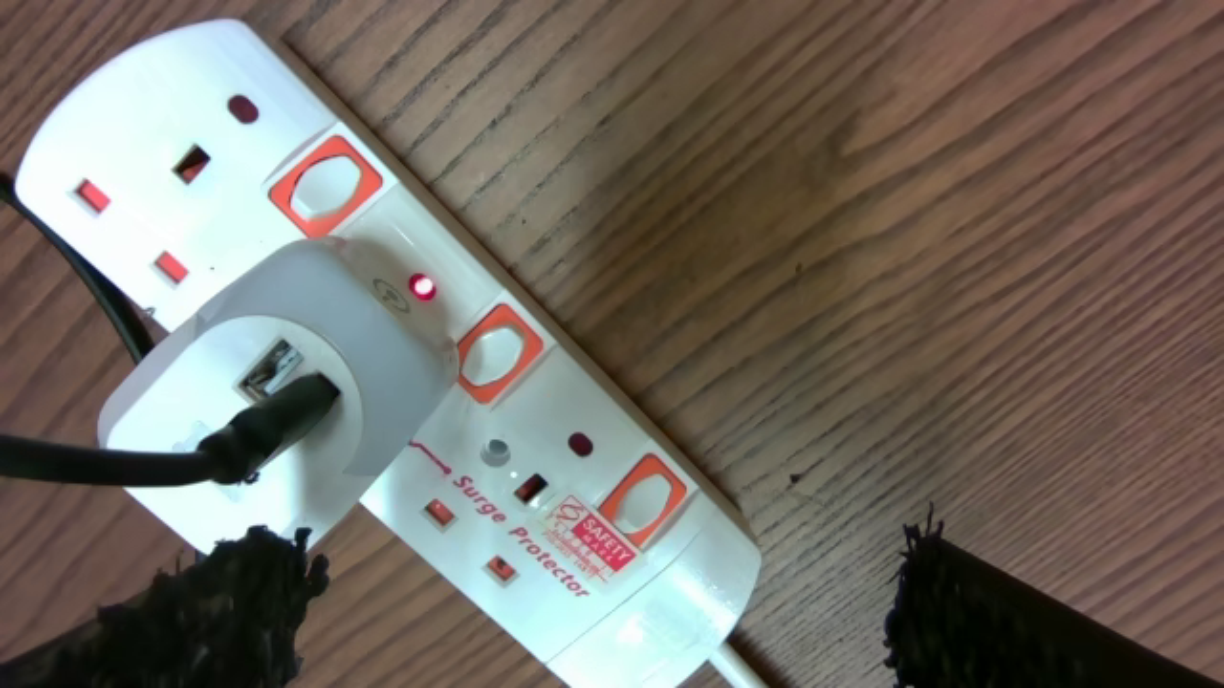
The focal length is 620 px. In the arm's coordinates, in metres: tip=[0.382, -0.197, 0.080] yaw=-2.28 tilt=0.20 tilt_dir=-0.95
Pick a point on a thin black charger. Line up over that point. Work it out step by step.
Thin black charger: pixel (134, 459)
Going straight down, the gripper lands at: (595, 418)
Offset right in the image: about -0.062 m
Offset up in the image: about 0.022 m (measured parallel to the ground, though from here the point appears below the landing spot)
Image right, in the arm's axes = (cos(yaw), sin(yaw)) = (cos(-2.28), sin(-2.28)) = (-0.651, -0.759)
Image up, in the arm's axes = (-sin(yaw), cos(yaw)) = (0.759, -0.651)
Move = offset right * image right + offset up * image up = -0.062 * (-0.651, -0.759) + 0.022 * (0.759, -0.651) = (0.057, 0.033) m
Target = tip + move = (0.382, -0.197) + (0.057, 0.033) = (0.439, -0.164) m
Length of the move = sqrt(0.057^2 + 0.033^2) = 0.066 m
Already lined up (within 0.02 m)? 0.066 >= 0.02, so no
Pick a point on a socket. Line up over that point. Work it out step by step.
Socket: pixel (576, 459)
Going straight down, the gripper lands at: (595, 418)
Offset right in the image: about -0.005 m
Offset up in the image: about -0.010 m
Image right, in the arm's axes = (cos(yaw), sin(yaw)) = (cos(-2.28), sin(-2.28)) = (-0.651, -0.759)
Image up, in the arm's axes = (-sin(yaw), cos(yaw)) = (0.759, -0.651)
Move = offset right * image right + offset up * image up = -0.005 * (-0.651, -0.759) + (-0.010) * (0.759, -0.651) = (-0.004, 0.010) m
Target = tip + move = (0.382, -0.197) + (-0.004, 0.010) = (0.378, -0.187) m
Length of the move = sqrt((-0.004)^2 + 0.010^2) = 0.011 m
Already lined up (within 0.02 m)? 0.011 < 0.02, so yes
